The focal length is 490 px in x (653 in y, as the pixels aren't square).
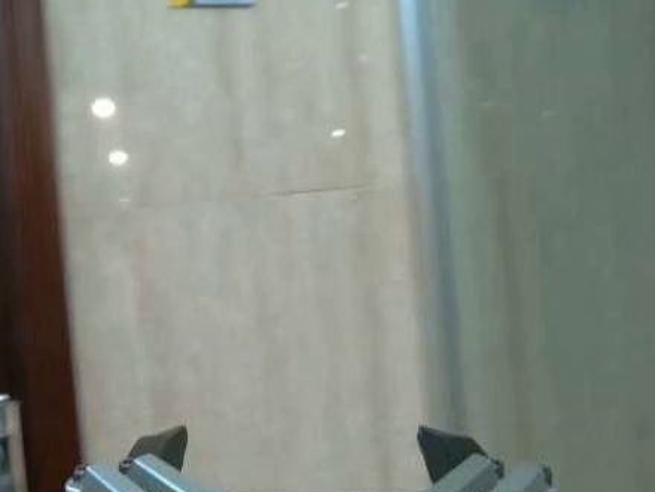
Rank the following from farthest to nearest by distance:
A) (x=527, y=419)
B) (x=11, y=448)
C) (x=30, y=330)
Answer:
1. (x=527, y=419)
2. (x=11, y=448)
3. (x=30, y=330)

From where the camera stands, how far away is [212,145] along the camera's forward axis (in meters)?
0.684

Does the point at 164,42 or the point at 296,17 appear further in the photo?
the point at 296,17

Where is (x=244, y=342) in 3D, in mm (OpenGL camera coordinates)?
(-121, -104, -684)

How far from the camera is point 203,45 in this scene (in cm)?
68.8

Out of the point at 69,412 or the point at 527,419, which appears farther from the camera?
the point at 527,419

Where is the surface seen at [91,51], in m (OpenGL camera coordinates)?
(-0.322, 0.199, -0.634)

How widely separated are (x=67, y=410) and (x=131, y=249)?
6.97 inches

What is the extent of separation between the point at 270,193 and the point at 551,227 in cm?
48.0

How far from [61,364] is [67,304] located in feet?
0.191

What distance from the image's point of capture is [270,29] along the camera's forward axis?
0.727 metres

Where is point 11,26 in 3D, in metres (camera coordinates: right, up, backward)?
(-0.406, 0.211, -0.585)

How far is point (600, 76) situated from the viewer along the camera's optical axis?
851 mm

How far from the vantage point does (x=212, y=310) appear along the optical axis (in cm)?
66.9

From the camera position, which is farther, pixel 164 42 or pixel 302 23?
pixel 302 23

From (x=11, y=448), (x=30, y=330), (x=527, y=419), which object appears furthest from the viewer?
(x=527, y=419)

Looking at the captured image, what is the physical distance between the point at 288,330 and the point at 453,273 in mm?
267

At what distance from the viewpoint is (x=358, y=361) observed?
2.457ft

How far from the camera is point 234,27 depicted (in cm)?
70.7

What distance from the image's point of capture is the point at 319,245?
2.413 feet

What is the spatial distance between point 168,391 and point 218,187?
226mm

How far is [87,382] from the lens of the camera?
605 mm

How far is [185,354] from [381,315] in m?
0.308
